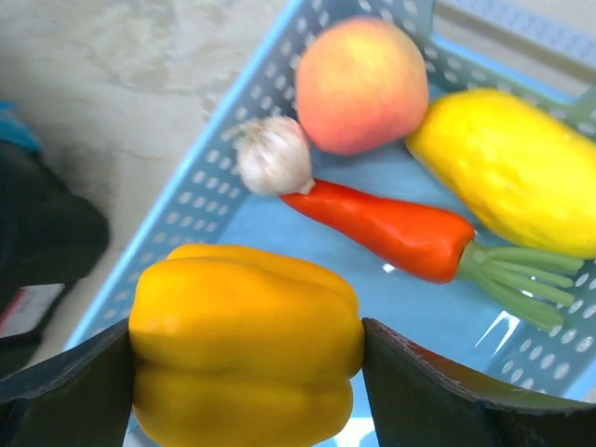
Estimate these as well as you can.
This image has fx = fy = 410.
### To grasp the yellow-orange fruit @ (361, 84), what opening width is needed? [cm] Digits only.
6.8

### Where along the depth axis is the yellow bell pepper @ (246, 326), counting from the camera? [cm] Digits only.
12.3

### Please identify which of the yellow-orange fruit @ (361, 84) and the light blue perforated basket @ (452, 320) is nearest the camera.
yellow-orange fruit

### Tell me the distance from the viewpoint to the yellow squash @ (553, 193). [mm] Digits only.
186

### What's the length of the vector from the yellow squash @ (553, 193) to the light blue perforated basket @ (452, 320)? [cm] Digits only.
9.6

